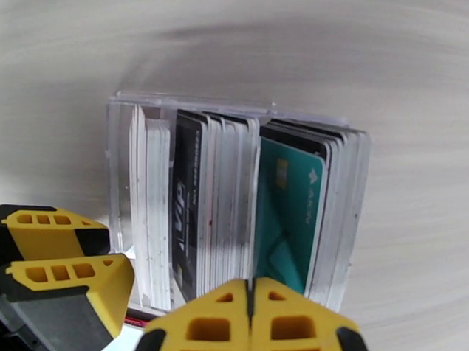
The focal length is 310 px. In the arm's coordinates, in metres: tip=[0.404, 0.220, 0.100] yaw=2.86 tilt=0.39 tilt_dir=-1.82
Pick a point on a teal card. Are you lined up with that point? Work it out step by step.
Teal card: at (290, 172)
Spot straight below the gripper: (261, 269)
Error right in the image ≈ 0.010 m
Error up in the image ≈ 0.037 m
Image right, in the arm's axes = (cos(yaw), sin(yaw)) = (cos(2.86), sin(2.86)) = (-0.961, 0.278)
Image up, in the arm's axes = (-sin(yaw), cos(yaw)) = (-0.278, -0.961)
Move = error right * image right + error up * image up = 0.010 * (-0.961, 0.278) + 0.037 * (-0.278, -0.961) = (-0.020, -0.033) m
New position = tip + move = (0.404, 0.220) + (-0.020, -0.033) = (0.384, 0.187) m
Distance to move = sqrt((-0.020)^2 + (-0.033)^2) = 0.039 m
Lined up (within 0.02 m)? 0.039 >= 0.02, so no
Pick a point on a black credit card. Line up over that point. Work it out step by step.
Black credit card: at (190, 131)
Spot straight below the gripper: (261, 269)
Error right in the image ≈ -0.024 m
Error up in the image ≈ 0.050 m
Image right, in the arm's axes = (cos(yaw), sin(yaw)) = (cos(2.86), sin(2.86)) = (-0.961, 0.278)
Image up, in the arm's axes = (-sin(yaw), cos(yaw)) = (-0.278, -0.961)
Move = error right * image right + error up * image up = -0.024 * (-0.961, 0.278) + 0.050 * (-0.278, -0.961) = (0.009, -0.055) m
New position = tip + move = (0.404, 0.220) + (0.009, -0.055) = (0.413, 0.165) m
Distance to move = sqrt(0.009^2 + (-0.055)^2) = 0.056 m
Already lined up (within 0.02 m)? 0.056 >= 0.02, so no
